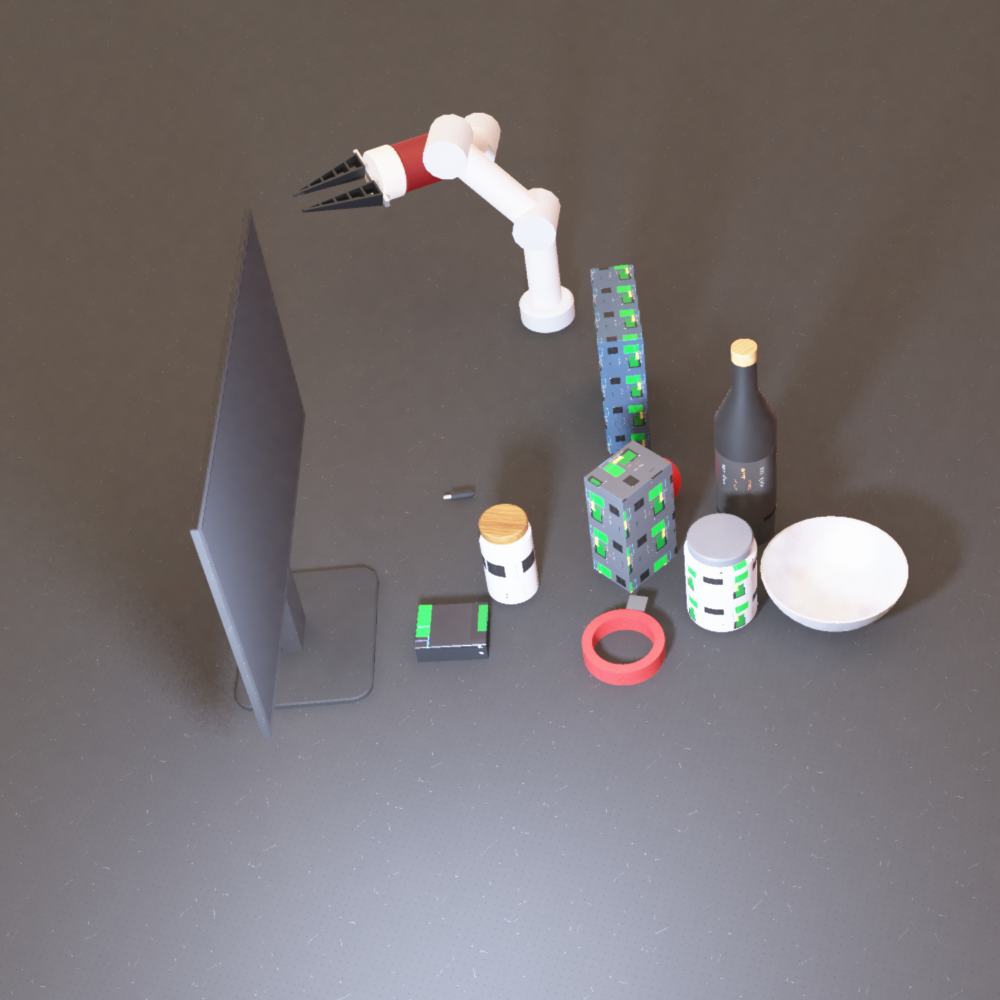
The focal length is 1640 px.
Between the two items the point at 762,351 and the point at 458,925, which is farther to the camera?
the point at 762,351

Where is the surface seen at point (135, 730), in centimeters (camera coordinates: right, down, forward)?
(-44.5, 28.1, 200.5)

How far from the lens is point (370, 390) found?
2.411 meters

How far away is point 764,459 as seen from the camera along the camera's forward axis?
2002mm

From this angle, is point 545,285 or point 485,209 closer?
point 545,285

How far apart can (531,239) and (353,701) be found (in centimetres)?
74.4

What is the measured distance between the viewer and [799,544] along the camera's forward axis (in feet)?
6.727

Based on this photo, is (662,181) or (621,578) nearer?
(621,578)

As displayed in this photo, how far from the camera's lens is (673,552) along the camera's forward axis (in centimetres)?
209.7

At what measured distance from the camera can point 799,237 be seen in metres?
2.554

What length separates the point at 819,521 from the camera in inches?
80.49

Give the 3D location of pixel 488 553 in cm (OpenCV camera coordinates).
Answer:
(-1.4, 6.6, 202.0)

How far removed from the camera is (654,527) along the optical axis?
203.5 centimetres

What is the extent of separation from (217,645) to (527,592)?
1.313 feet

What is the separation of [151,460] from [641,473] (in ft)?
2.517

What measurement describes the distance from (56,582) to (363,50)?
1377 millimetres

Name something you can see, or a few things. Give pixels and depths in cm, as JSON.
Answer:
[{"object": "box", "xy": [620, 356], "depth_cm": 213.4}]

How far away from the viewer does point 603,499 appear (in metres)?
1.988
